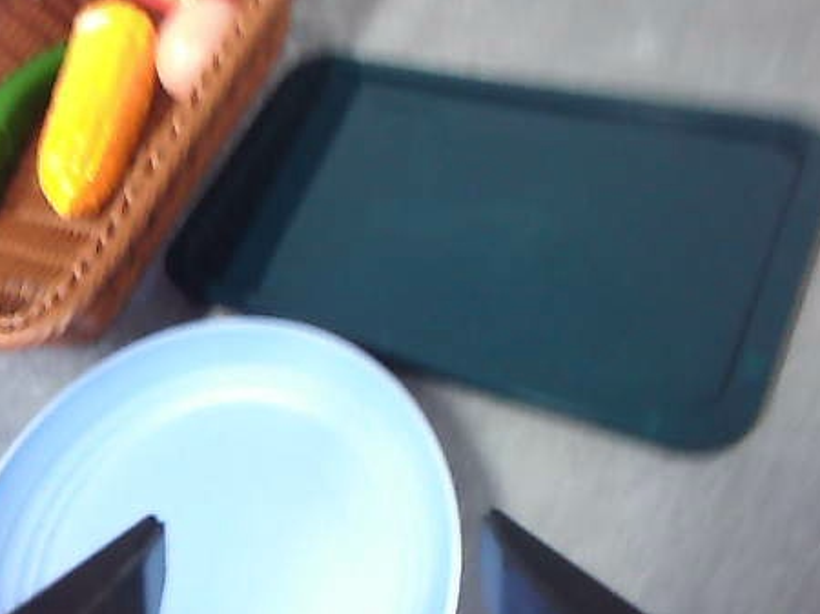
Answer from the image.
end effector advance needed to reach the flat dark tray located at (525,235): 25 centimetres
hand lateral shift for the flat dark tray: right 9 centimetres
